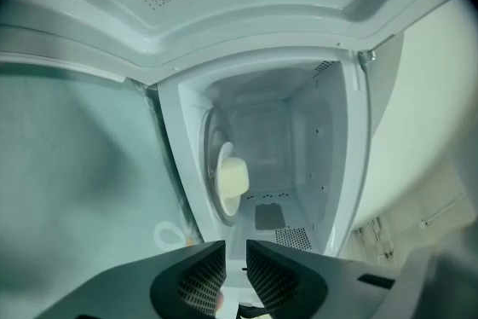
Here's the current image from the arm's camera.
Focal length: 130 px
need width of the dish
Answer in a sentence. -> That'd be about 49 mm.
Depth of the dish from the viewer? Tell me briefly. -> 199 mm from the camera.
